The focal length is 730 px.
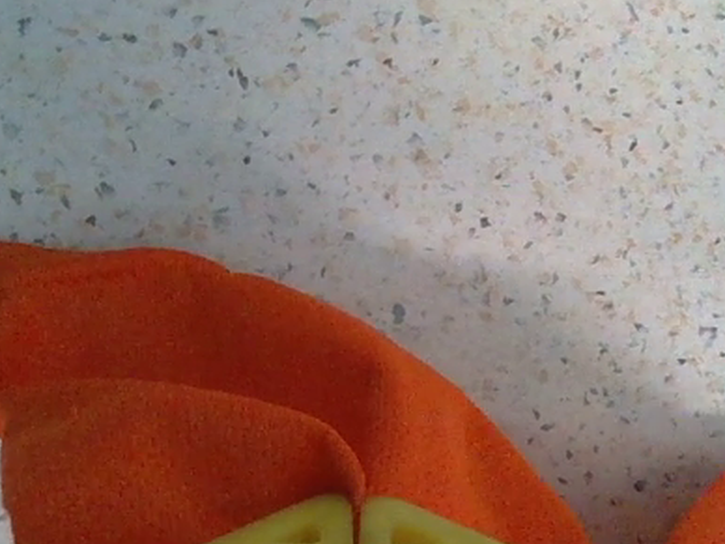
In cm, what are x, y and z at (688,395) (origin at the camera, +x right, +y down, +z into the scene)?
(8.4, 3.2, 18.9)

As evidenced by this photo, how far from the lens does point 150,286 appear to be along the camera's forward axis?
5.42 inches

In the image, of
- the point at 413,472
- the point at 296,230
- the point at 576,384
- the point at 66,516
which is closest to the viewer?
the point at 66,516

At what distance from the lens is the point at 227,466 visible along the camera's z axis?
0.108 meters

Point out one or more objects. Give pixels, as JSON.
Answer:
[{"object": "orange shirt", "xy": [159, 386]}]

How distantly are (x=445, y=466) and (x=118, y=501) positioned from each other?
0.206 ft

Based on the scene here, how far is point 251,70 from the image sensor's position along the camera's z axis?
0.506 ft

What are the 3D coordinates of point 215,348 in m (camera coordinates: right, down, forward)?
(-0.028, 0.015, 0.138)

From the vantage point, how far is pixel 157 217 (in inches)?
5.86

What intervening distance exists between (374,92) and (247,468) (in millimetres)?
90

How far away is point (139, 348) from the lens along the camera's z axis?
136mm

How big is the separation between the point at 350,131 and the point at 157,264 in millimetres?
52

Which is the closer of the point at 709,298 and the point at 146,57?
the point at 146,57

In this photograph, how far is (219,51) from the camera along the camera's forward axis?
0.152m

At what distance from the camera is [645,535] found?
186 millimetres

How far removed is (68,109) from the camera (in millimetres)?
143

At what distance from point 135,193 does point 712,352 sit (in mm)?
149

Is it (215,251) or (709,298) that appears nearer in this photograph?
(215,251)
